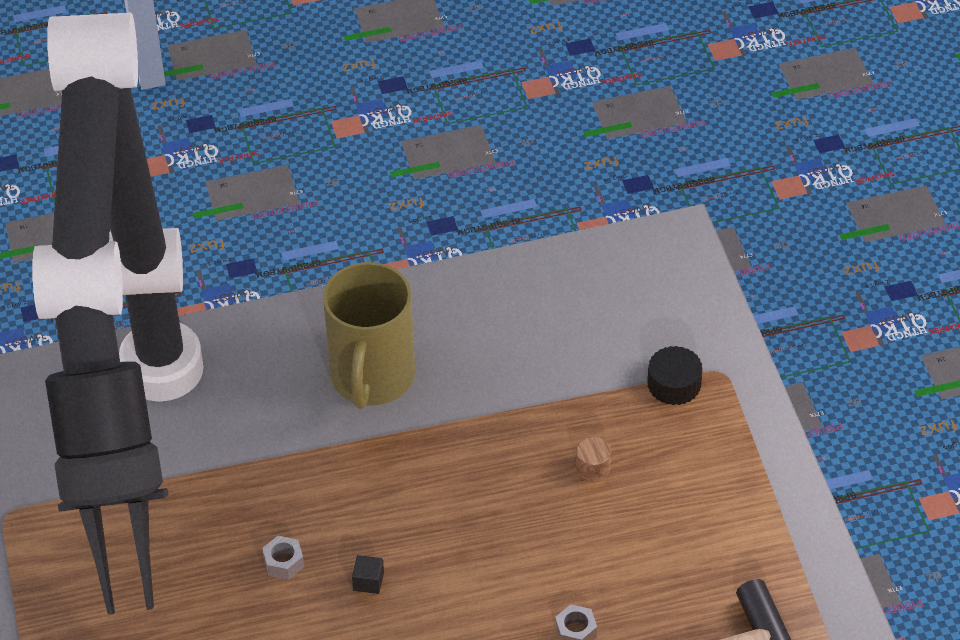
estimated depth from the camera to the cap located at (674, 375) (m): 2.4
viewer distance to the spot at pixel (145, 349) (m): 2.4
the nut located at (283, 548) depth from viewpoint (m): 2.3
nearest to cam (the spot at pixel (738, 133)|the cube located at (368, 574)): cube located at (368, 574)
